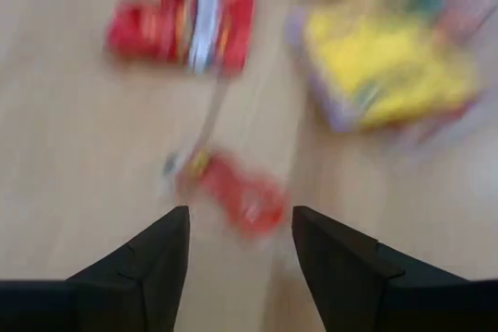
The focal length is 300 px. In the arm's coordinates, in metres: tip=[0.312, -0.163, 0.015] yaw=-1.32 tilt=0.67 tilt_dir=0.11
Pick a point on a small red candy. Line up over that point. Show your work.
Small red candy: pixel (238, 192)
Spot straight below the gripper: (228, 230)
Offset right in the picture ~ 0.005 m
Offset up in the picture ~ 0.018 m
Picture right, in the arm's axes = (cos(yaw), sin(yaw)) = (cos(-1.32), sin(-1.32)) = (0.248, -0.969)
Picture up, in the arm's axes = (-sin(yaw), cos(yaw)) = (0.969, 0.248)
Move = offset right * picture right + offset up * picture up = 0.005 * (0.248, -0.969) + 0.018 * (0.969, 0.248) = (0.019, 0.000) m
New position = tip + move = (0.312, -0.163) + (0.019, 0.000) = (0.331, -0.163) m
Distance to move = sqrt(0.019**2 + 0.000**2) = 0.019 m
Already lined up (within 0.02 m)? 0.019 < 0.02, so yes
